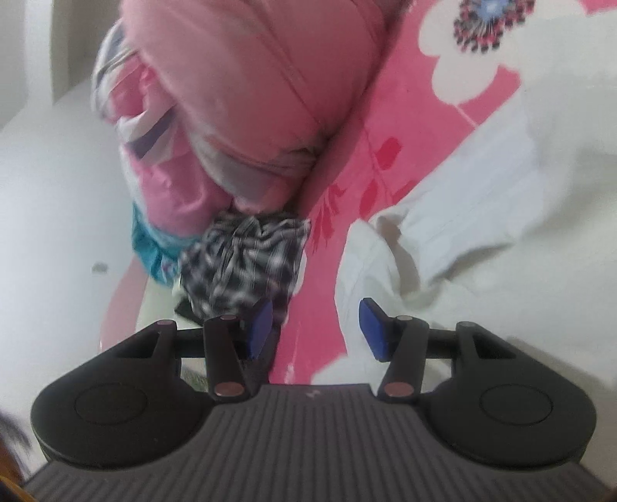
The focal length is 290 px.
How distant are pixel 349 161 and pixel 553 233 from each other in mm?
384

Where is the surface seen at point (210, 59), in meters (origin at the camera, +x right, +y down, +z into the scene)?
(-0.144, -0.254, 0.326)

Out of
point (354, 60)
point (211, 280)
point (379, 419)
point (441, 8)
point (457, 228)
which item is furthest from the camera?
point (211, 280)

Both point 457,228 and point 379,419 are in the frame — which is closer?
point 379,419

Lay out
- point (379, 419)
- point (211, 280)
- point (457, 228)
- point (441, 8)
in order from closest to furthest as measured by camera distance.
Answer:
point (379, 419), point (457, 228), point (441, 8), point (211, 280)

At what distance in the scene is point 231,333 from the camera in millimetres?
85

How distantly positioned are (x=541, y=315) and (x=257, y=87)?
416 mm

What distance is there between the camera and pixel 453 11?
0.823 feet

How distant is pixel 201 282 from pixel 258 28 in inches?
18.87

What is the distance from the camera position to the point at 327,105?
43.6cm

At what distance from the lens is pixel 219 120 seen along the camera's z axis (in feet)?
1.233

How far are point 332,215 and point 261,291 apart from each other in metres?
0.199

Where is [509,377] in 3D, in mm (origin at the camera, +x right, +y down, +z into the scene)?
(46, 32, 51)

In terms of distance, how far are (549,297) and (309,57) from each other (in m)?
0.425

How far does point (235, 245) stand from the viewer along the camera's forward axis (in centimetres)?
56.0

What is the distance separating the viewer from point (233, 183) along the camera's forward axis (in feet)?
1.544

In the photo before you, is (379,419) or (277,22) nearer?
(379,419)

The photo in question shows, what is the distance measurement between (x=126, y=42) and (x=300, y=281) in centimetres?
55.5

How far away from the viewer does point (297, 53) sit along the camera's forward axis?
0.366 m

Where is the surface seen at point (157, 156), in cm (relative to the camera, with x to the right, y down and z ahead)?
(-28.1, -15.1, 44.7)

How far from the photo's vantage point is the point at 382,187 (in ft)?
1.182

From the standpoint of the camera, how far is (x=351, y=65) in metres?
0.404

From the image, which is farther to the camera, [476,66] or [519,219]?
[476,66]
